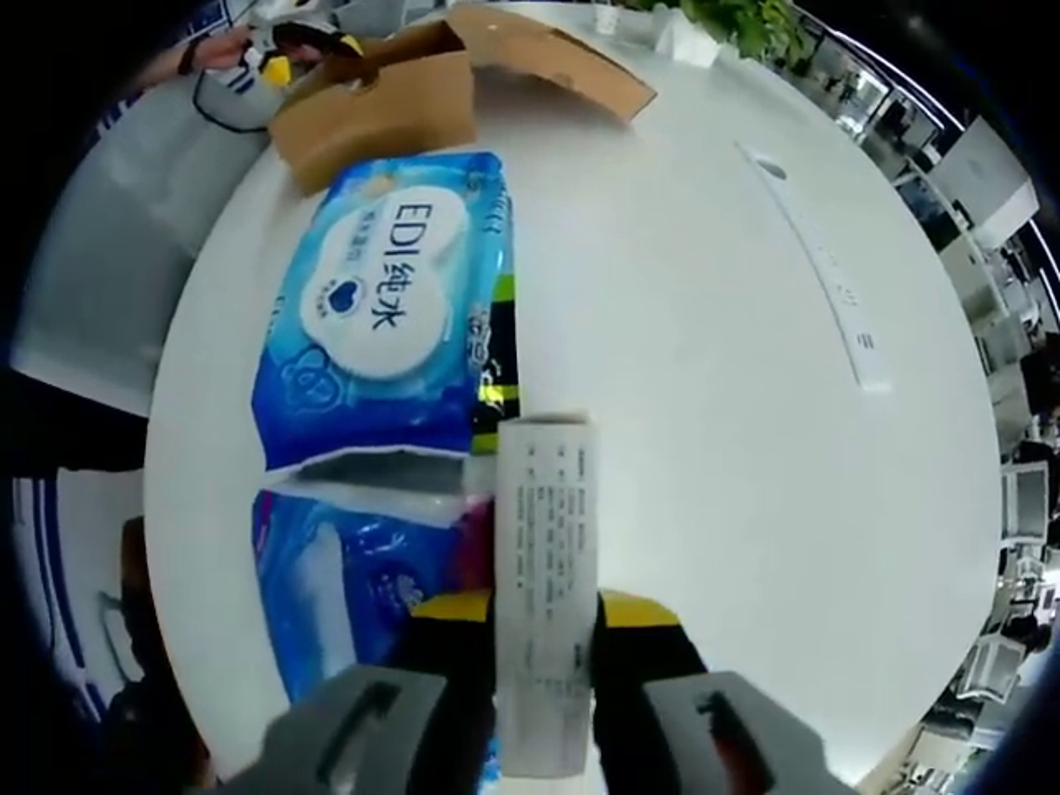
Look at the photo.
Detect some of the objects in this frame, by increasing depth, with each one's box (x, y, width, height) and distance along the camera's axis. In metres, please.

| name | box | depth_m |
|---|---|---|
| blue wet wipes pack | [252, 490, 212, 212] | 0.082 |
| blue wet wipes pack | [252, 152, 260, 318] | 0.126 |

